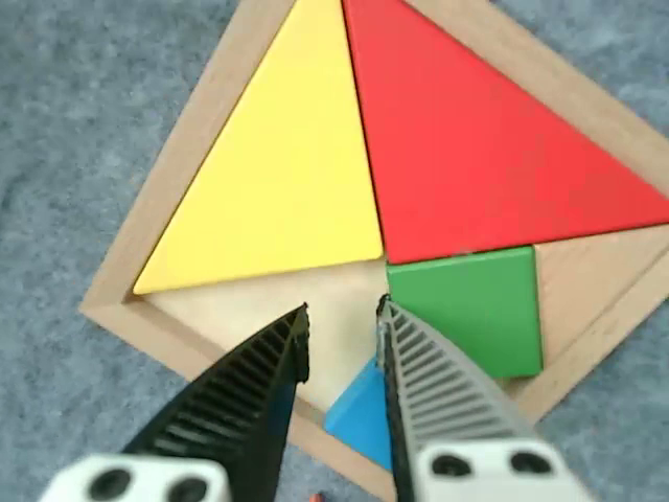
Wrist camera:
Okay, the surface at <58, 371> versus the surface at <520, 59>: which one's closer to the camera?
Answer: surface at <520, 59>
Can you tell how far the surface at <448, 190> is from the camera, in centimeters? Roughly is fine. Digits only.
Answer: 11
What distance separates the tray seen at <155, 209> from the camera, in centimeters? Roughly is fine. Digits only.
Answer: 12
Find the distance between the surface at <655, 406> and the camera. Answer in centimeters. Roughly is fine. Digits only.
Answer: 13
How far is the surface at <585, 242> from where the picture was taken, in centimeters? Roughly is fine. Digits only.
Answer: 11
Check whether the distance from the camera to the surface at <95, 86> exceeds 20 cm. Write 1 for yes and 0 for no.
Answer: 0
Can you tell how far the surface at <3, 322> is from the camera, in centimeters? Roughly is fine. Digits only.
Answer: 15
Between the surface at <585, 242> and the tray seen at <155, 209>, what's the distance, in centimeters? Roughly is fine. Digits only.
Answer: 11
